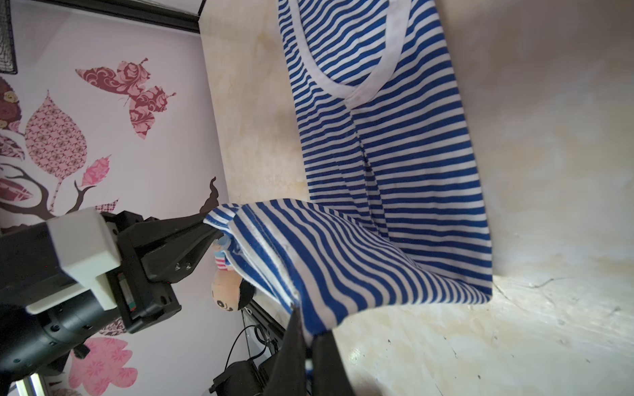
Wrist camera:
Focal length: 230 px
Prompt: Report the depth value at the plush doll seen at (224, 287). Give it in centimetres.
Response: 55.0 cm

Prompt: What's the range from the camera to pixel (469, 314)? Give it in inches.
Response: 7.8 in

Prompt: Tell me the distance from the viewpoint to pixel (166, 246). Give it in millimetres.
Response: 208 mm

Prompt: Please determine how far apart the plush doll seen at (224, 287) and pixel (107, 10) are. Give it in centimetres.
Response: 66.9 cm

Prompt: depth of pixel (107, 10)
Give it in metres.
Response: 0.508 m

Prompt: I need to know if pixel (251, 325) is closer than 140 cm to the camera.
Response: Yes

